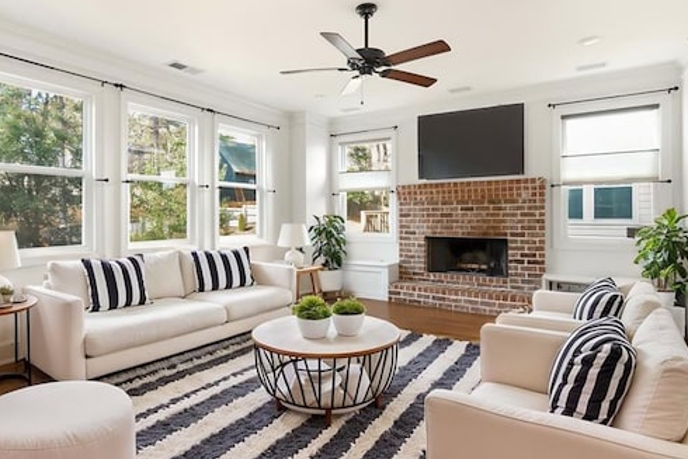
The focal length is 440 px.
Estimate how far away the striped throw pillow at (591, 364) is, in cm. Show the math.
Opposite edges: (605, 317), (605, 425)
Real span ≈ 36.1 cm
Apparent span = 425 - 317 = 108 px
Depth = focal length × real span / apparent span = 440 × 36.1 / 108 = 147.1 cm
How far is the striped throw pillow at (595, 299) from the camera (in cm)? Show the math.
Opposite edges: (576, 302), (624, 302)
Real span ≈ 27.9 cm
Apparent span = 624 - 576 = 48 px
Depth = focal length × real span / apparent span = 440 × 27.9 / 48 = 255.8 cm
